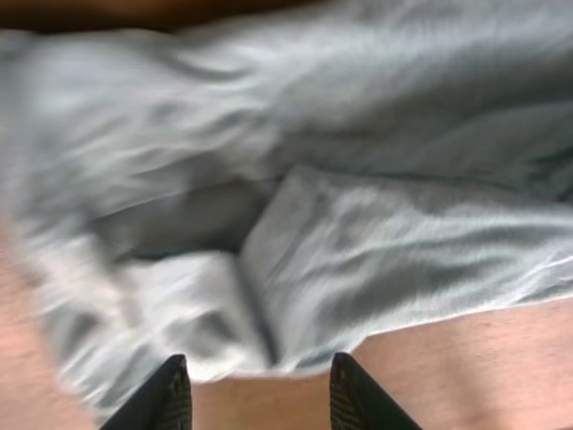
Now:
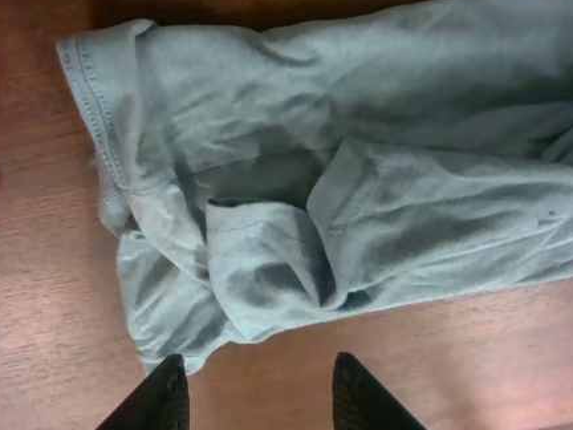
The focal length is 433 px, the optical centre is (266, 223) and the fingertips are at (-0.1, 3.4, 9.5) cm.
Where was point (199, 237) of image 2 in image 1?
[121, 293]
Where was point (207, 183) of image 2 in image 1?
[126, 226]
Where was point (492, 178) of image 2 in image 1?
[478, 219]
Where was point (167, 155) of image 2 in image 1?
[68, 200]
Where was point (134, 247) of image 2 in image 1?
[48, 302]
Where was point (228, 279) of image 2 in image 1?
[164, 331]
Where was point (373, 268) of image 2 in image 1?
[328, 328]
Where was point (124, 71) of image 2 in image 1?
out of view
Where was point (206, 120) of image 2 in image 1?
[113, 151]
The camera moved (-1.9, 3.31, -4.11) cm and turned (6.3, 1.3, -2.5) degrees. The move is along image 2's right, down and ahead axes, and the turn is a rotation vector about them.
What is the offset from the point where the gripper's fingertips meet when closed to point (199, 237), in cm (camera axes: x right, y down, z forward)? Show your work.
Match in image 1: (121, 293)
Lens distortion: small
With the camera's turn undone = (121, 293) rotated by (-6.3, -1.3, 2.5) degrees = (102, 337)
Parallax in y = 337 - 237 = 100 px
Pixels from centre = 337 - 223 = 114 px
Depth = (focal length * move down - pixels from centre * move ahead) / parallax = (433 * 3.31 - 114 * (-4.11)) / 100 = (1433.23 - (-468.54)) / 100 = 1901.77 / 100 = 19.0 cm
Right of the camera = (x - centre x) * depth / focal length = (199 - 266) * 19.0 / 433 = -2.9 cm
Down from the camera = (y - centre y) * depth / focal length = (237 - 223) * 19.0 / 433 = 0.6 cm
From the fingertips = (right, down, depth) - fingertips = (-2.9, 0.6, 19.0) - (-0.1, 3.4, 9.5) = (-2.8, -2.8, 9.5) cm
Between the fingers? no
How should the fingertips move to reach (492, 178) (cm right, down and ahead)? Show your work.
Match in image 1: (478, 219)
Lens distortion: small
With the camera's turn undone = (478, 219) rotated by (-6.3, -1.3, 2.5) degrees = (466, 276)
Parallax in y = 276 - 178 = 98 px
Pixels from centre = 276 - 223 = 53 px
Depth = (focal length * move down - pixels from centre * move ahead) / parallax = (433 * 3.31 - 53 * (-4.11)) / 98 = (1433.23 - (-217.83)) / 98 = 1651.06 / 98 = 16.8 cm
Right of the camera = (x - centre x) * depth / focal length = (492 - 266) * 16.8 / 433 = 8.8 cm
Down from the camera = (y - centre y) * depth / focal length = (178 - 223) * 16.8 / 433 = -1.7 cm
From the fingertips = (right, down, depth) - fingertips = (8.8, -1.7, 16.8) - (-0.1, 3.4, 9.5) = (8.9, -5.1, 7.3) cm
Between the fingers? no
